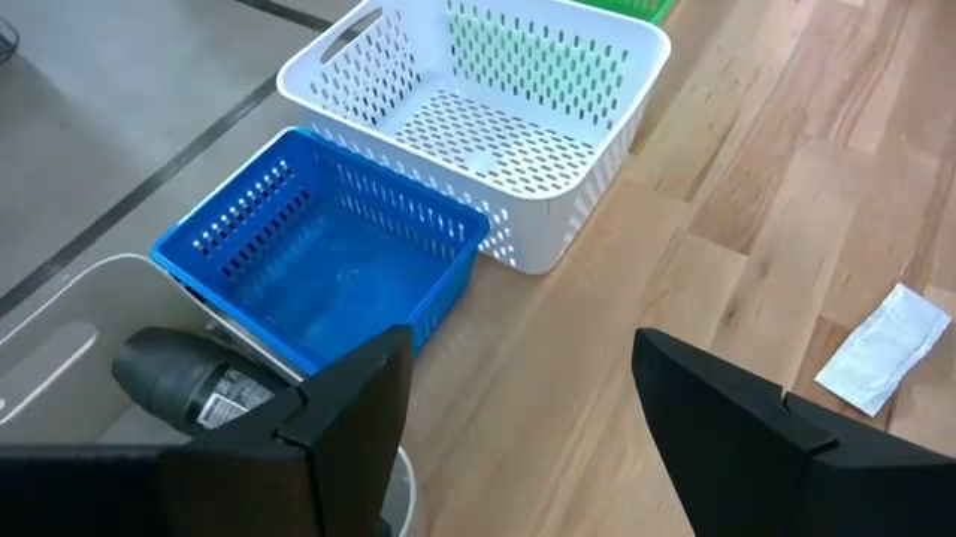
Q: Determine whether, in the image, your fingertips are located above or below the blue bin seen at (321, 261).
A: below
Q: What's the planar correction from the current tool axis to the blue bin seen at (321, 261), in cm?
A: left 11.3; down 4.4
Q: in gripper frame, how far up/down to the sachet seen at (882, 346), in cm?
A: down 6.6
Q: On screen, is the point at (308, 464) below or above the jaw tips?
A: below
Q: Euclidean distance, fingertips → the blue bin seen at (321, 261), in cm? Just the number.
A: 23.3
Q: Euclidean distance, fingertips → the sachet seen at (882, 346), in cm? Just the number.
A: 24.3
